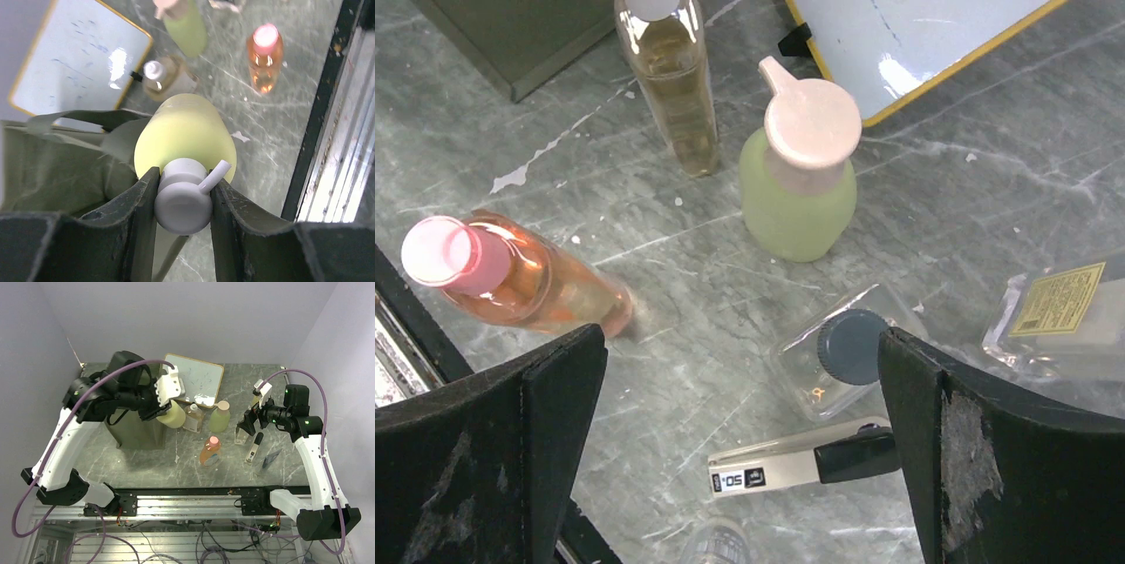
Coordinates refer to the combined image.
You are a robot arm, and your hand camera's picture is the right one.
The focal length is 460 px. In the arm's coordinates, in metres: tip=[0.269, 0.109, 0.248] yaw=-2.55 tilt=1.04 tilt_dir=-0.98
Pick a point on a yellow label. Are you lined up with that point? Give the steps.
Yellow label: pixel (1066, 311)
Spot straight below the gripper: (754, 344)
Gap right in the image: about 0.201 m
Gap up in the image: about 0.019 m
Image right, in the arm's axes = (cos(yaw), sin(yaw)) = (cos(-2.55), sin(-2.55)) = (-0.830, -0.558)
Image up, in the arm's axes = (-sin(yaw), cos(yaw)) = (0.558, -0.830)
Move = gap right * image right + gap up * image up = 0.201 * (-0.830, -0.558) + 0.019 * (0.558, -0.830) = (-0.156, -0.128) m
New position = tip + move = (0.269, 0.109) + (-0.156, -0.128) = (0.113, -0.019) m
Distance to move = sqrt((-0.156)^2 + (-0.128)^2) = 0.202 m
Lined up (within 0.02 m)? 0.202 >= 0.02, so no
